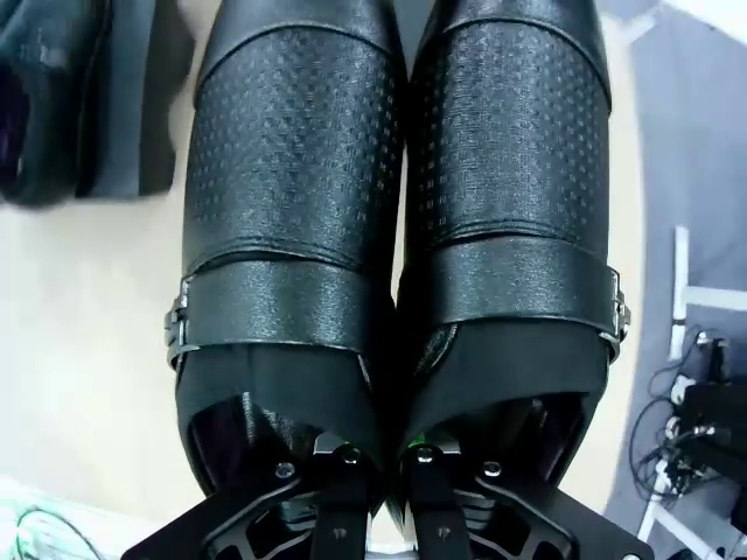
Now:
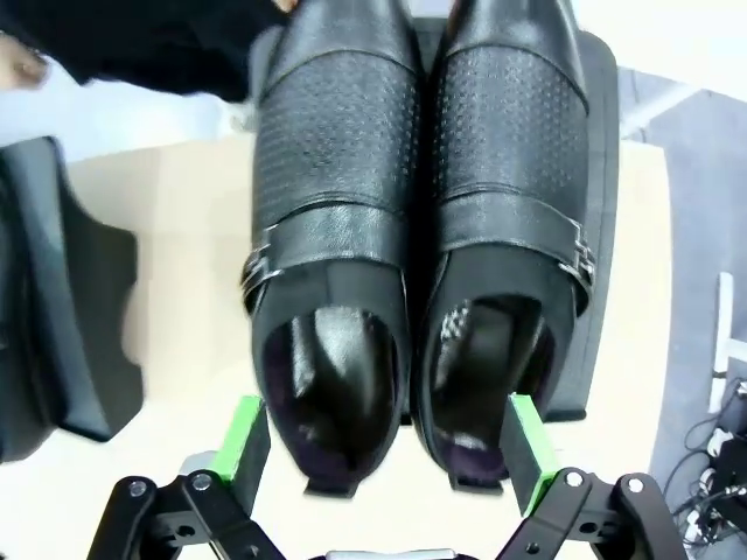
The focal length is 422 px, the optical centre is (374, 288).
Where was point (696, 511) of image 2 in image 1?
[663, 460]
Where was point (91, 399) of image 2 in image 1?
[129, 149]
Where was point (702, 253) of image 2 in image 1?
[658, 207]
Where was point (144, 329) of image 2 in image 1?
[182, 116]
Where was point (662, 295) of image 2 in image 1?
[626, 115]
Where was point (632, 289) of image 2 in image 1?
hidden
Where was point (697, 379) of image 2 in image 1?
[658, 325]
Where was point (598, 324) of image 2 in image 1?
hidden
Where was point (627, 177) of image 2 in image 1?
hidden
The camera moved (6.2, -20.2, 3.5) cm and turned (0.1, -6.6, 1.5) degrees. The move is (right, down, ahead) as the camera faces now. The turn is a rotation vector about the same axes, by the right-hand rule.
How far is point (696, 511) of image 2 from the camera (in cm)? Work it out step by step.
Match in image 1: (663, 460)
Lens distortion: too large to triangulate
Depth by eye ≈ 107.8 cm
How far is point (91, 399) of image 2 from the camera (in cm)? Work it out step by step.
Match in image 1: (129, 149)
Lens distortion: too large to triangulate
Depth by eye ≈ 28.5 cm
